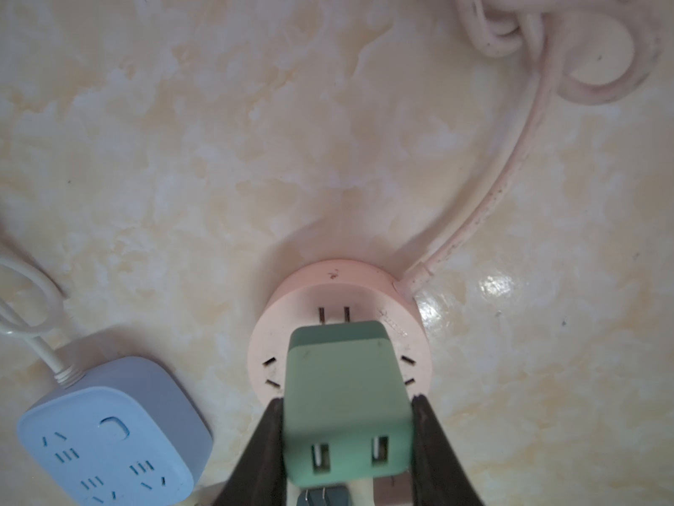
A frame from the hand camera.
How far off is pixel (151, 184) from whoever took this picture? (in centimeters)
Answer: Approx. 15.9 centimeters
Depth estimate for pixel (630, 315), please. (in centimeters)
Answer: Approx. 15.9 centimeters
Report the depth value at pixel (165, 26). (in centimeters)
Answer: Approx. 13.5 centimeters
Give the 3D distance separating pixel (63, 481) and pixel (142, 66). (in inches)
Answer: Approx. 9.9 inches
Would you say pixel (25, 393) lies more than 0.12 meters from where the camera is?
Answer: Yes
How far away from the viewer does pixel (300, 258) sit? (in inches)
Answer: Approx. 6.5 inches
